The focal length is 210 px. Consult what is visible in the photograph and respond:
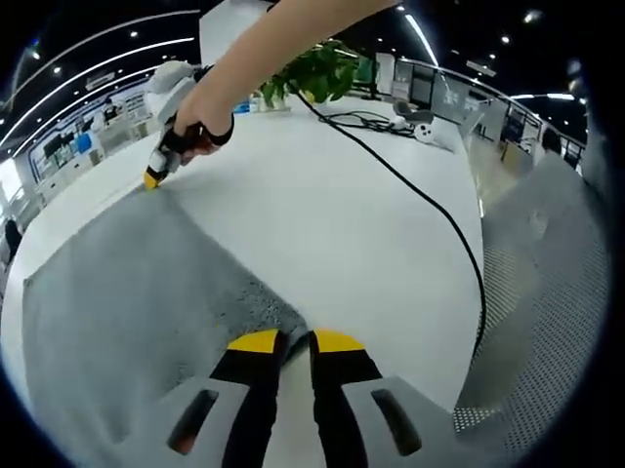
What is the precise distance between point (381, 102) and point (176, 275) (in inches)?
65.40

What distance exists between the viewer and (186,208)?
0.23 metres

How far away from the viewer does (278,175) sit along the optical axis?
28.1 cm

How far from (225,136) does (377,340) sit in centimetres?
26.0

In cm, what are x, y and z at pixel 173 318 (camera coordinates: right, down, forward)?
(-9.5, 5.9, 12.0)

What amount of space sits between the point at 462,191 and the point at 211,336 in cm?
40.0

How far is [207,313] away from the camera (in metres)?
0.13

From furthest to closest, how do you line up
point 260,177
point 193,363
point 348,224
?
1. point 260,177
2. point 348,224
3. point 193,363

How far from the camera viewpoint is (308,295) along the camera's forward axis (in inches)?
5.76

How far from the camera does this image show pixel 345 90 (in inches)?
21.50

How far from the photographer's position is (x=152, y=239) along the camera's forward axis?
0.18 meters

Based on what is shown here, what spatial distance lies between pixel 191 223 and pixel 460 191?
1.327ft

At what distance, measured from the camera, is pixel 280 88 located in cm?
55.7

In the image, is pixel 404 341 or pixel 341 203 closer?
pixel 404 341

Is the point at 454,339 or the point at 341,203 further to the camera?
the point at 341,203

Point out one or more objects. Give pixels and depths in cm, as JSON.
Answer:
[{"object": "grey towel", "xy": [137, 301], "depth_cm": 12.4}, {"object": "white desk", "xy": [332, 214], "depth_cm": 21.5}]

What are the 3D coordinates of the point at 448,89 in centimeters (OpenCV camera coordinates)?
(391.7, -402.6, 344.1)

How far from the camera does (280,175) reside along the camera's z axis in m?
0.28
